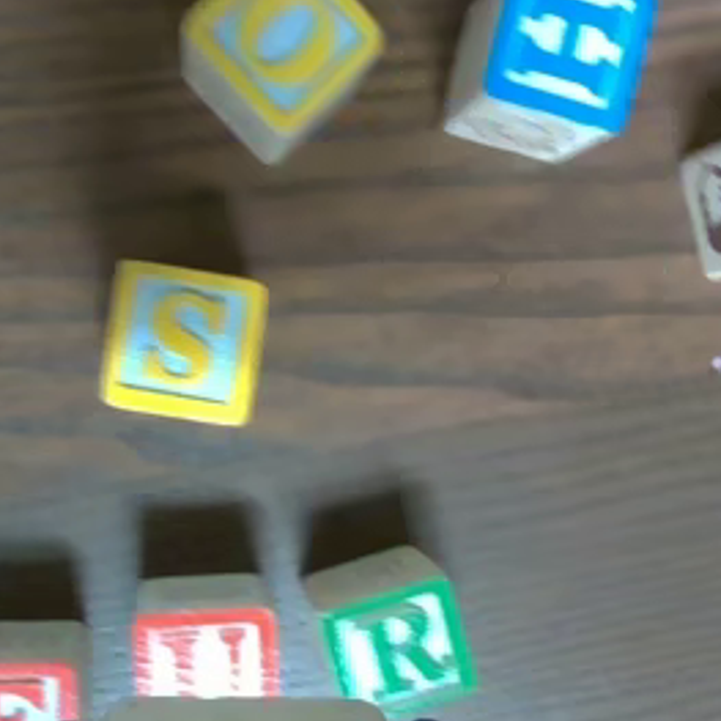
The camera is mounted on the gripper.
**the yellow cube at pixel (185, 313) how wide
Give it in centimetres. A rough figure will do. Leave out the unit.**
3

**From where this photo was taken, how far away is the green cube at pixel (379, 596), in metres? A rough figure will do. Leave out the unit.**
0.19

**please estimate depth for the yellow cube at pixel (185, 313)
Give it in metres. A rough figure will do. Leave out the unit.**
0.18

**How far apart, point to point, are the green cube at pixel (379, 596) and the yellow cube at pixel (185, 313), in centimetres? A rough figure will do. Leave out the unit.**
7

